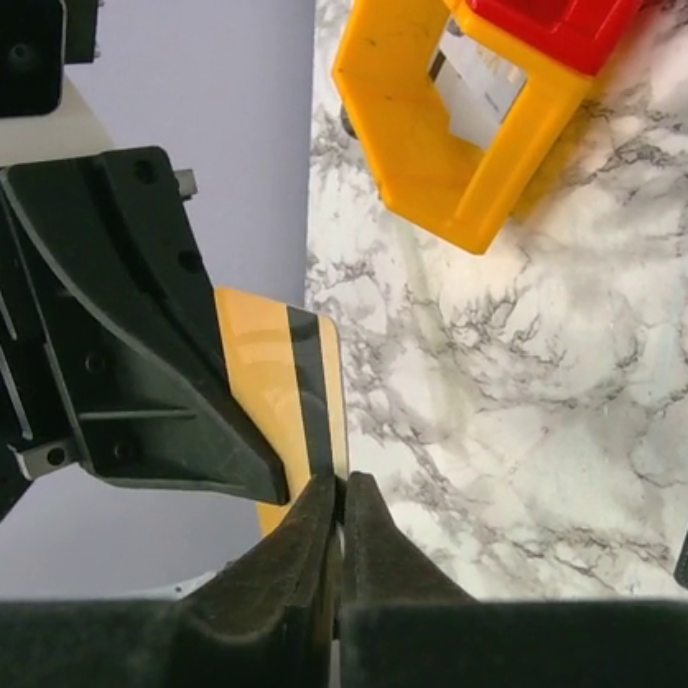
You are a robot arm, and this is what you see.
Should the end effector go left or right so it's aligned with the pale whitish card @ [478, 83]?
Horizontally, the pale whitish card @ [478, 83] is offset from the gripper to the right.
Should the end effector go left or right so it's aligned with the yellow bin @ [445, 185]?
Horizontally, the yellow bin @ [445, 185] is offset from the gripper to the right.
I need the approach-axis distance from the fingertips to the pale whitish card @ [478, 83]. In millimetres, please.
Ignoring sideways offset, the pale whitish card @ [478, 83] is ahead of the fingertips along the gripper's pointing direction by 336 millimetres.
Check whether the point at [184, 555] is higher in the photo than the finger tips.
No.
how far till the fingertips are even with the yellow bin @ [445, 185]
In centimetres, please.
For the fingertips to be even with the yellow bin @ [445, 185], the arm must advance 28.8 centimetres.
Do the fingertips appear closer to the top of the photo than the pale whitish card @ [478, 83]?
No.
